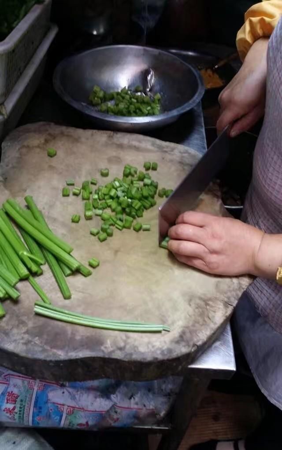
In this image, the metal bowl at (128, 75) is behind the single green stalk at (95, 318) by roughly 0.502 meters.
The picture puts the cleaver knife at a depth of 0.998 meters.
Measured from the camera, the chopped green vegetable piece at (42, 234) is 0.937 meters away.
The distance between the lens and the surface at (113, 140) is 1.115 meters.
